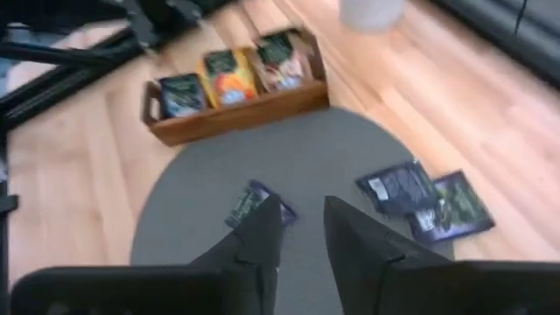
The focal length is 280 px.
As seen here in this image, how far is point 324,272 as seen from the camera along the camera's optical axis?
30.1cm

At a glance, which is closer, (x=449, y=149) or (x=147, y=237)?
(x=449, y=149)

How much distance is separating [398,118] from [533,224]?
0.17 m

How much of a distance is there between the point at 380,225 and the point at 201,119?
329 millimetres

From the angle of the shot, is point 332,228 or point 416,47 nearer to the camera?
point 332,228

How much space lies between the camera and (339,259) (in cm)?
8.7

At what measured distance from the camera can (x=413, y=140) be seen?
342mm

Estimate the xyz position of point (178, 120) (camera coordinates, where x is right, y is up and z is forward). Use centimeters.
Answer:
(-13.1, 5.1, 37.3)

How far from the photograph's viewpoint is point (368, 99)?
380 mm

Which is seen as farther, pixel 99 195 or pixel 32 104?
pixel 32 104

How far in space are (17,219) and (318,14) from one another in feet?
1.89

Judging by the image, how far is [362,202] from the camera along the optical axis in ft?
1.06

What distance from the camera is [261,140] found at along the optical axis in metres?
0.39

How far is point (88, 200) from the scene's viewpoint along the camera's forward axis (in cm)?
41.5

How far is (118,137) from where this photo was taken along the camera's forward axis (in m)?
0.45

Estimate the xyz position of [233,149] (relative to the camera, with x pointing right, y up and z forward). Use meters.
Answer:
(-0.062, 0.014, 0.392)

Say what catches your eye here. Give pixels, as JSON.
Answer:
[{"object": "single sachet", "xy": [255, 203]}]

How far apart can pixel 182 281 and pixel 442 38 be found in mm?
471
